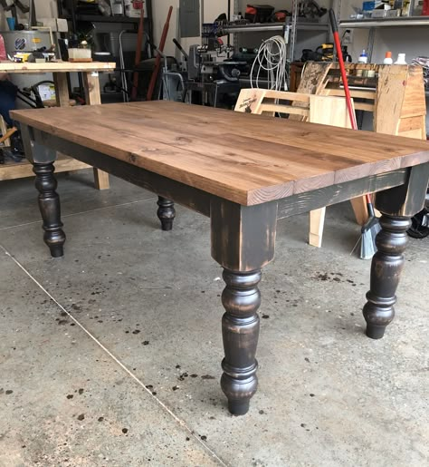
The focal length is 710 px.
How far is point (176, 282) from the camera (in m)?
3.417
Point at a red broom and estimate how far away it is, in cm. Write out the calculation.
Pixel: (373, 220)
Edge pixels: (331, 8), (371, 257)
Span in the image = sqrt((371 - 331)^2 + (257 - 8)^2) = 252 px
True span ≈ 129.8 cm
Depth = focal length * true span / span in the image = 710 * 129.8 / 252 = 365.7 cm
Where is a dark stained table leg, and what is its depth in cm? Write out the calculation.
Pixel: (242, 289)
Edge pixels: (238, 414), (242, 206)
Span in the image = sqrt((242 - 238)^2 + (414 - 206)^2) = 208 px
True span ≈ 68.9 cm
Depth = focal length * true span / span in the image = 710 * 68.9 / 208 = 235.2 cm
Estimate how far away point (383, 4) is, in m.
5.089
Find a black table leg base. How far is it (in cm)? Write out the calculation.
Pixel: (241, 338)
Edge pixels: (239, 414), (243, 273)
Span in the image = sqrt((243 - 239)^2 + (414 - 273)^2) = 141 px
True span ≈ 48.5 cm
Depth = focal length * true span / span in the image = 710 * 48.5 / 141 = 244.2 cm
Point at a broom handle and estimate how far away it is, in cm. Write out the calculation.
Pixel: (347, 90)
Edge pixels: (331, 8), (371, 217)
Span in the image = sqrt((371 - 331)^2 + (217 - 8)^2) = 213 px
True span ≈ 115.1 cm
Depth = focal length * true span / span in the image = 710 * 115.1 / 213 = 383.7 cm
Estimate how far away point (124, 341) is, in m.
2.962
